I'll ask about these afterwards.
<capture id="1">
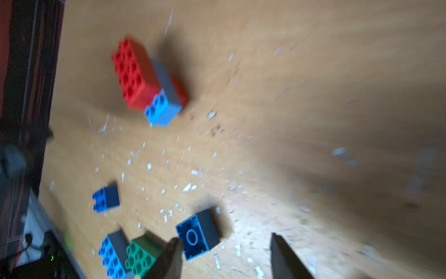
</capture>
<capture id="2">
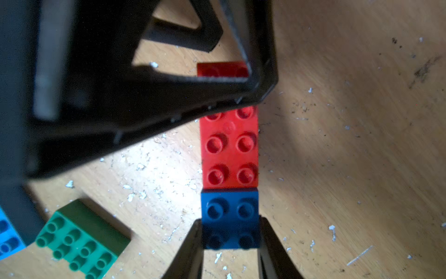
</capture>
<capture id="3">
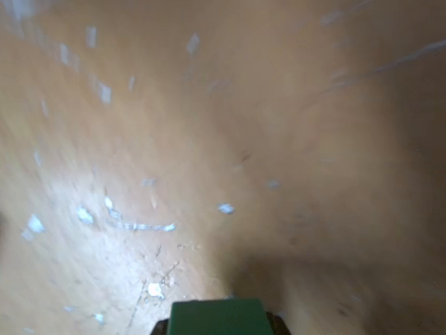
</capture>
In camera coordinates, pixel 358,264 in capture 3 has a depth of 128 mm.
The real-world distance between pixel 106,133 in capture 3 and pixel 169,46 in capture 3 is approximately 47 mm.
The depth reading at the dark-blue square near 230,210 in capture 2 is 80 mm.
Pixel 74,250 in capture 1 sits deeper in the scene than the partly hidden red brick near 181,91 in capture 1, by 154 mm.
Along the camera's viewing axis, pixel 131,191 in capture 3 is 126 mm out.
